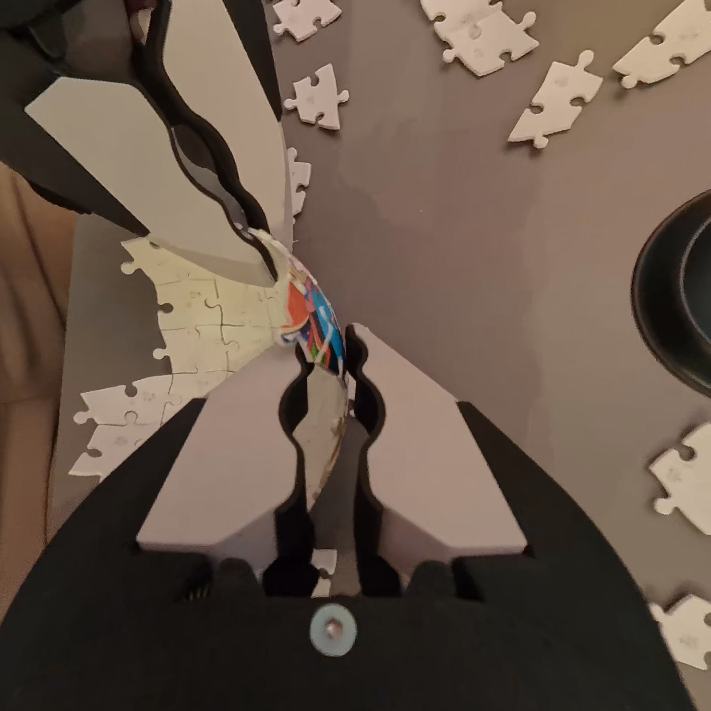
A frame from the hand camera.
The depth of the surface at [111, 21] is 111 millimetres.
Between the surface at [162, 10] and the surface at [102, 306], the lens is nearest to the surface at [162, 10].
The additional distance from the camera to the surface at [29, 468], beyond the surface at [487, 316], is 90 millimetres.
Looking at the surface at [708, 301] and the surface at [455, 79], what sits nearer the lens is the surface at [708, 301].
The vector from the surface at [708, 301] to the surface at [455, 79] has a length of 149 millimetres.
